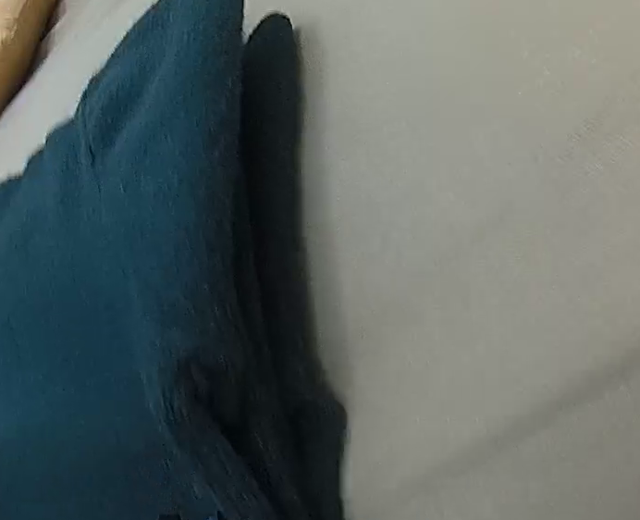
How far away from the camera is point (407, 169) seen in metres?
0.152

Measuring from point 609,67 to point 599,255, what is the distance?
5.1cm

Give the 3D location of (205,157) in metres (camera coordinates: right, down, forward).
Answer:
(-0.030, -0.028, 0.153)

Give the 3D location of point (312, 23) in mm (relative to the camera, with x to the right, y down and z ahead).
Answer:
(1, -93, 211)

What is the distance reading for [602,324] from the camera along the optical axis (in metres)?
0.103

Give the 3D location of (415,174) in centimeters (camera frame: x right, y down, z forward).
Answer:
(2.5, -2.3, 14.9)

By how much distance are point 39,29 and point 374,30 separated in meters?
0.642

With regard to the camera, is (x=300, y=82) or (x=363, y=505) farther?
(x=300, y=82)

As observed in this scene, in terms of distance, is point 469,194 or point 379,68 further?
point 379,68

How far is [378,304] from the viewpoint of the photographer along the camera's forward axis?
0.457 feet

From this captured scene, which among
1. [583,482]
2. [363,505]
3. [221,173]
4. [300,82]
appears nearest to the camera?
[583,482]

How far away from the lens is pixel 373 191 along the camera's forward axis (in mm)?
156

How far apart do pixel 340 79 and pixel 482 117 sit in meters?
0.059

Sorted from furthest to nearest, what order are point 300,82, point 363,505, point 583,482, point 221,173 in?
point 300,82 → point 221,173 → point 363,505 → point 583,482

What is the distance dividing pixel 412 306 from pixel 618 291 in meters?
0.049

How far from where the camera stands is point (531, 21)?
144mm

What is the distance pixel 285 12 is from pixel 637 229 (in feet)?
0.569

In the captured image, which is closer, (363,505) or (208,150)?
(363,505)

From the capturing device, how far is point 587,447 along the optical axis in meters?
0.094

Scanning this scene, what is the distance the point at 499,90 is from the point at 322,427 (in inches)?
3.88

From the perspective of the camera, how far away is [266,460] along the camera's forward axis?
12.3cm

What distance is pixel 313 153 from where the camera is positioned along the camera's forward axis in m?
0.178

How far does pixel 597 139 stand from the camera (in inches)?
4.70
